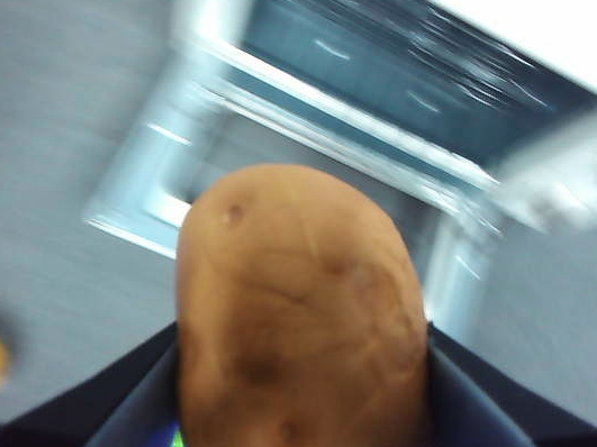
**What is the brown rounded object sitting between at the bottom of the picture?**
Two dark gripper-like shapes

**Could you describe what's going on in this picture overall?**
A brown, rounded object that looks like a potato fills the lower middle of the view, close to the camera, with dark shapes on either side of it at the bottom edge. Behind it, a blurry grey surface holds pale and dark angular shapes with shiny edges. The background is smeared, as if the camera was moving or out of focus.

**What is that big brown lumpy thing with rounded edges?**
It looks like a brown potato.

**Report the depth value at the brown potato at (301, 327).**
Approx. 3.6 inches.

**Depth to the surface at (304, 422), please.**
Approx. 3.4 inches.

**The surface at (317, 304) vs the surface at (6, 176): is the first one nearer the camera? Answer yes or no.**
Yes.

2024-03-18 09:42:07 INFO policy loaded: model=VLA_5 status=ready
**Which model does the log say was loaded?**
VLA_5

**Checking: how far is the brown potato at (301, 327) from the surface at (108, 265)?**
Approx. 12.7 inches.

